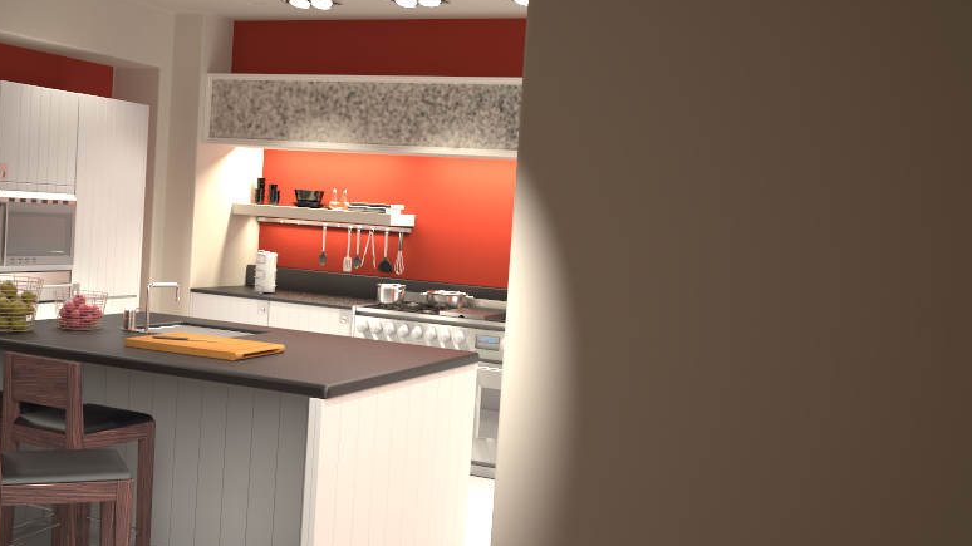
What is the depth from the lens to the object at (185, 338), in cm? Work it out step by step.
Edges: (152, 336), (217, 339)
Actual span across the line of sight ≈ 28.2 cm
Span in the image = √((217 − 152)² + (339 − 336)²) = 65 px
Focal length ≈ 1110 px
Depth = focal length × actual span / span in the image = 1110 × 28.2 / 65 = 481.6 cm
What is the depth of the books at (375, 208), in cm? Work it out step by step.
Edges: (348, 207), (402, 209)
Actual span across the line of sight ≈ 39.4 cm
Span in the image = √((402 − 348)² + (209 − 207)²) = 54 px
Depth = focal length × actual span / span in the image = 1110 × 39.4 / 54 = 809.9 cm
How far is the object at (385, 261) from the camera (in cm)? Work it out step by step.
Edges: (385, 230), (385, 272)
Actual span across the line of sight ≈ 31.5 cm
Span in the image = 272 − 230 = 42 px
Depth = focal length × actual span / span in the image = 1110 × 31.5 / 42 = 832.5 cm
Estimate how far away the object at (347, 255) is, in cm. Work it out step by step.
Edges: (349, 225), (349, 273)
Actual span across the line of sight ≈ 36.6 cm
Span in the image = 273 − 225 = 48 px
Depth = focal length × actual span / span in the image = 1110 × 36.6 / 48 = 846.4 cm
